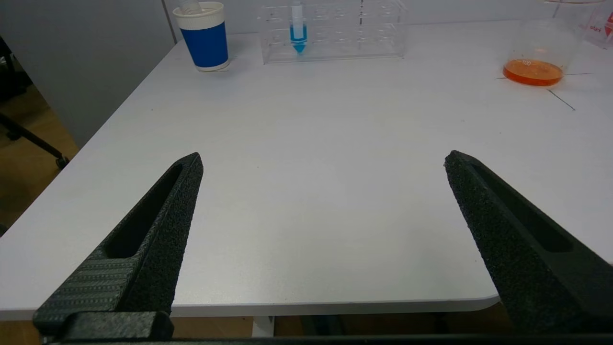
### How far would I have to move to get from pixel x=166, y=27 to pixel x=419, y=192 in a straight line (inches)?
Best guess: 27.9in.

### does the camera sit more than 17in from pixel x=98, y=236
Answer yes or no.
No.

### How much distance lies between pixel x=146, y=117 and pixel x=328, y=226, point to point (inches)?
Around 11.9in, point to point.

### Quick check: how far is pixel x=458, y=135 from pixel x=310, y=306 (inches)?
Best guess: 10.0in.

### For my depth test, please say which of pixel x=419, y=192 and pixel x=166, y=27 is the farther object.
Pixel x=166, y=27 is further away.

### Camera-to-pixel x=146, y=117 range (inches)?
Depth: 16.4in.

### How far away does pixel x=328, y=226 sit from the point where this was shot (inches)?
Somewhere near 10.4in.

